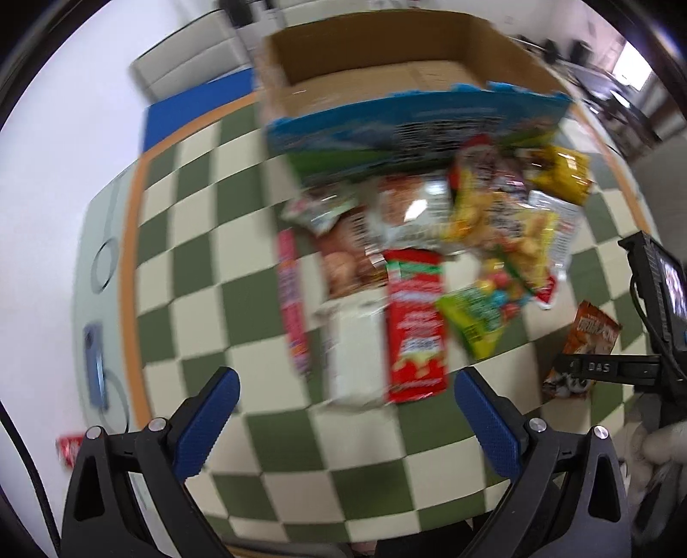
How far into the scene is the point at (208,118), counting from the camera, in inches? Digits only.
12.7
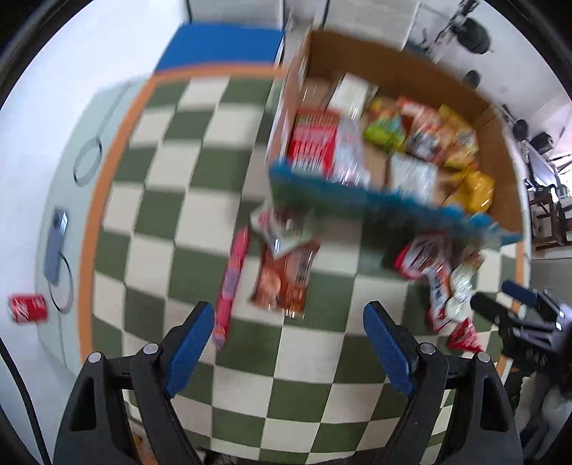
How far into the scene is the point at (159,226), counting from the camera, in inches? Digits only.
10.5
